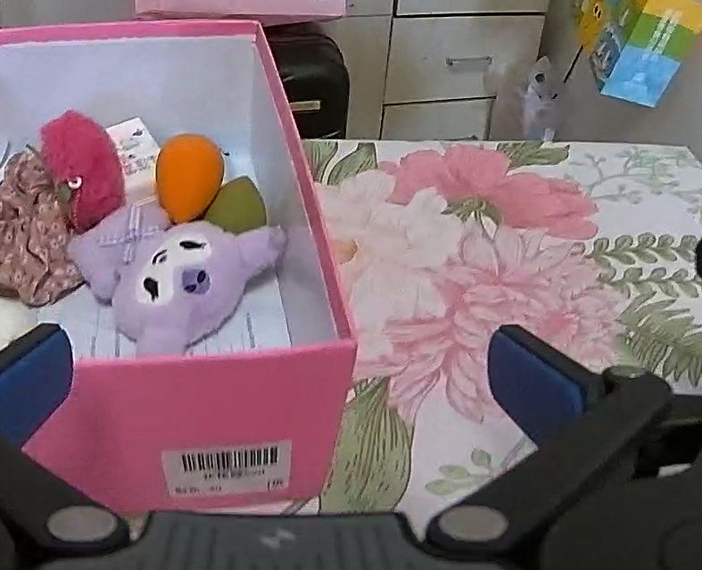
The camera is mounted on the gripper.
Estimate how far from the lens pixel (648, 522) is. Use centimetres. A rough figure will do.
6
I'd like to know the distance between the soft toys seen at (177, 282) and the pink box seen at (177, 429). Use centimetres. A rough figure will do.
12
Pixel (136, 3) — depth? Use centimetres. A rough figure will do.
84
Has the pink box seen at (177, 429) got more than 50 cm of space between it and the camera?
Nope.
